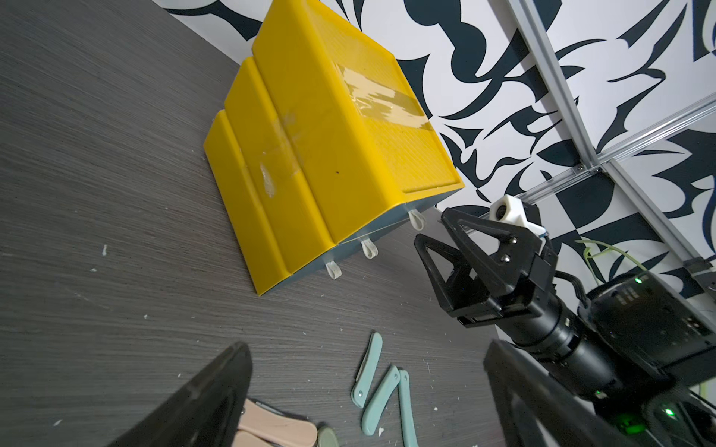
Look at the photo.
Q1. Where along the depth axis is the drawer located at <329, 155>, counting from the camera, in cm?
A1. Somewhere near 20.4 cm.

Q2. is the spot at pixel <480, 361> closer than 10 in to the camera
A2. no

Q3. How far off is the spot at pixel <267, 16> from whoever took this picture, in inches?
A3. It's about 8.9 in away.

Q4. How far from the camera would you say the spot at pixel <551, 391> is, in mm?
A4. I'd say 67 mm.

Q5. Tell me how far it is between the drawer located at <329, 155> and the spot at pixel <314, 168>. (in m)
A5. It's about 0.020 m.

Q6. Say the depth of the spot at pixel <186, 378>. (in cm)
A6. The spot at pixel <186, 378> sits about 22.6 cm away.

